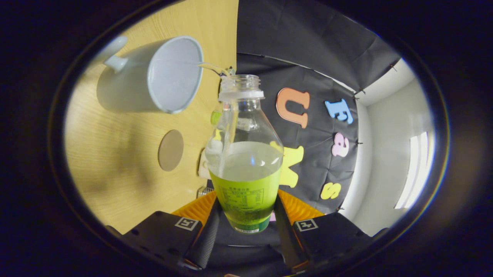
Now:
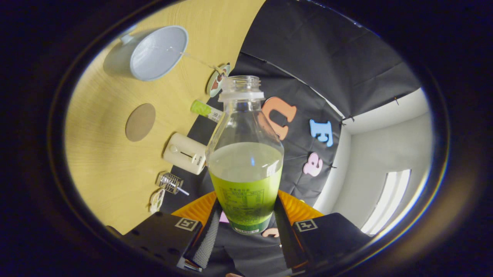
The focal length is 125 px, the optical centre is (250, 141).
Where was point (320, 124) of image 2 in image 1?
[335, 103]
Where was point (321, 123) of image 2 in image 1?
[336, 103]
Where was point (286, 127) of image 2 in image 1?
[305, 115]
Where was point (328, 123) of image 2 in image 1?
[342, 100]
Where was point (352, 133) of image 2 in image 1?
[367, 105]
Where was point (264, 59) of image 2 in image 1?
[261, 54]
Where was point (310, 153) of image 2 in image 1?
[334, 134]
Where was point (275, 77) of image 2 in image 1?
[278, 69]
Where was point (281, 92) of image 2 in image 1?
[289, 82]
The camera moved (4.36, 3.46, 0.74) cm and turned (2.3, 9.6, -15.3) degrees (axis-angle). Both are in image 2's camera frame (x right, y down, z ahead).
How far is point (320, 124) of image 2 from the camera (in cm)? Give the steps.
In image 1: (335, 103)
Lens distortion: too large to triangulate
Estimated depth ≈ 105.2 cm
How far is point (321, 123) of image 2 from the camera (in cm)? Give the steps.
In image 1: (336, 103)
Lens distortion: too large to triangulate
Estimated depth ≈ 105.5 cm
